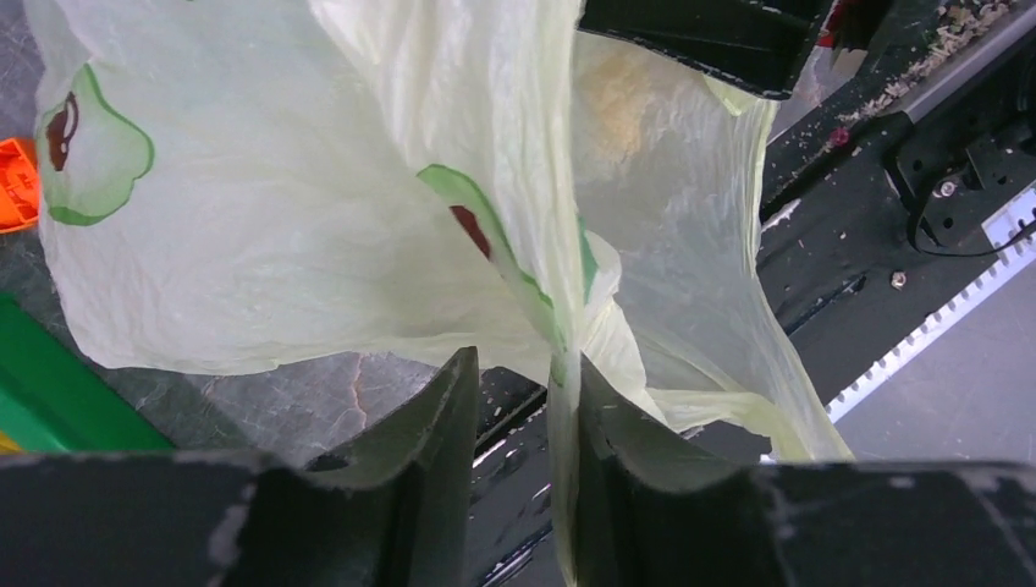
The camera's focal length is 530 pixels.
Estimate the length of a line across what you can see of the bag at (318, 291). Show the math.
Actual size ≈ 33.2 cm
Endpoints: (59, 291), (761, 291)
Size in the image = 761 - 59 = 702 px
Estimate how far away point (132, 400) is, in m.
0.25
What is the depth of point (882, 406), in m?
0.32
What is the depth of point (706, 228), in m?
0.27
